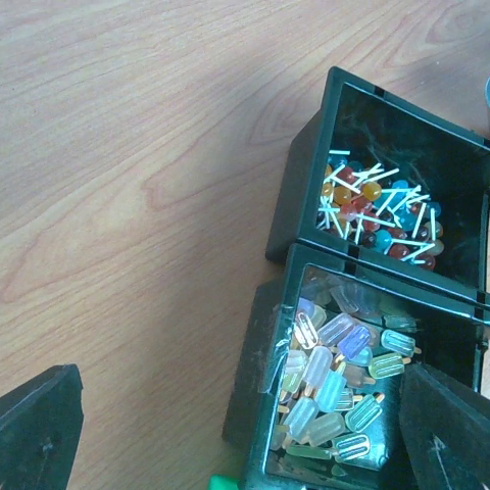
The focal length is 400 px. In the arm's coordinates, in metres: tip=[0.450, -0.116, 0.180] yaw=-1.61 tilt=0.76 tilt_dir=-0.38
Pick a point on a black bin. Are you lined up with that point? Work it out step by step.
Black bin: at (439, 155)
Going straight down, the gripper lands at: (162, 372)
Gap right in the image ≈ 0.186 m
Gap up in the image ≈ 0.150 m
Image right, in the arm's axes = (cos(yaw), sin(yaw)) = (cos(-1.61), sin(-1.61)) = (-0.039, -0.999)
Image up, in the arm's axes = (-sin(yaw), cos(yaw)) = (0.999, -0.039)
Move = gap right × image right + gap up × image up = 0.186 × (-0.039, -0.999) + 0.150 × (0.999, -0.039) = (0.143, -0.192) m
Goal = tip + move = (0.450, -0.116) + (0.143, -0.192) = (0.593, -0.308) m
Length of the move = √(0.143² + (-0.192)²) = 0.239 m
Lined up (within 0.02 m)? 0.239 ≥ 0.02, so no
